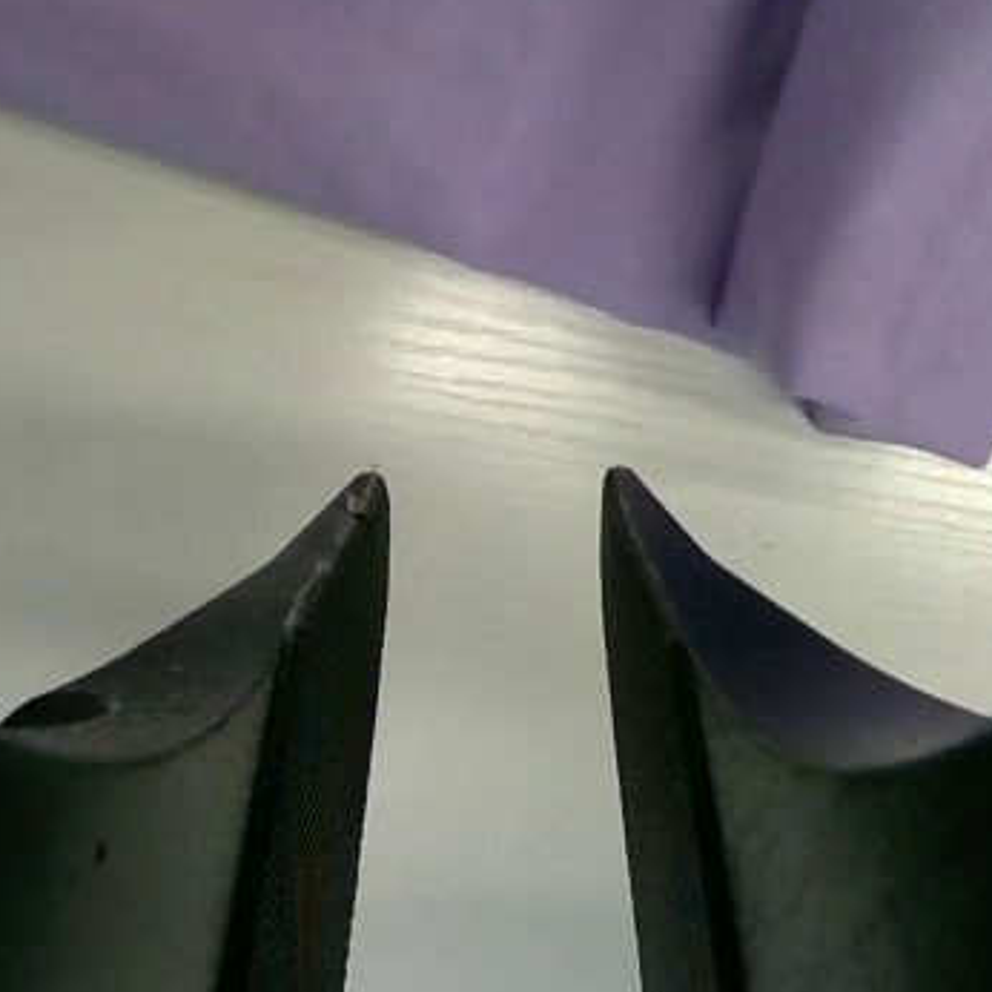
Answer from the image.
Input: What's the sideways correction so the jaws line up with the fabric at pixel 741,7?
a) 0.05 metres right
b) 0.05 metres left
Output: a) 0.05 metres right
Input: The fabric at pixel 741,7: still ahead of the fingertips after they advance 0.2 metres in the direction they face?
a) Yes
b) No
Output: b) No
